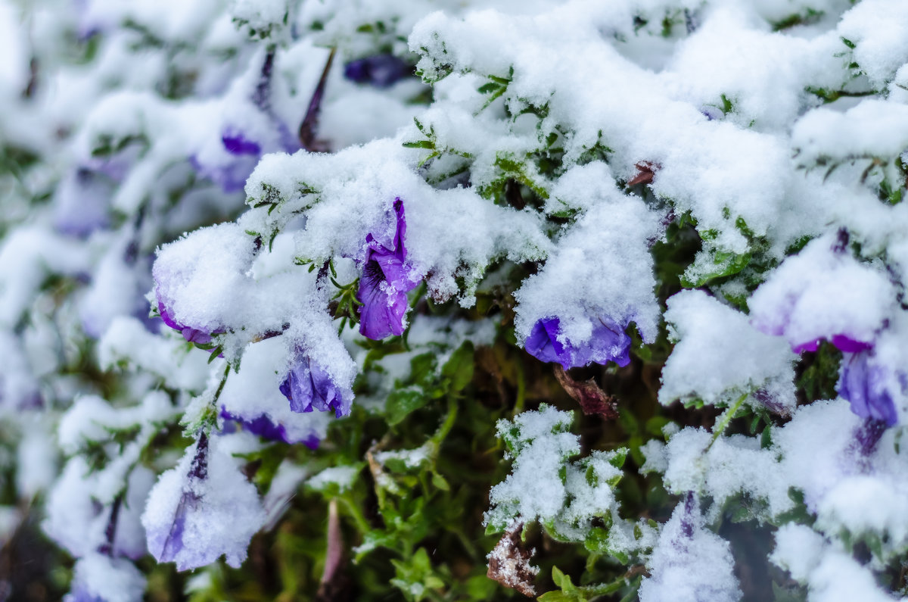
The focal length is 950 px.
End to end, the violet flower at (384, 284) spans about 5.2 centimeters.
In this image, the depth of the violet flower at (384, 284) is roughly 34.8 centimeters.
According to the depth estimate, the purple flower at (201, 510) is 39.4 centimeters from the camera.
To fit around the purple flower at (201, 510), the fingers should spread 5.1 centimeters.
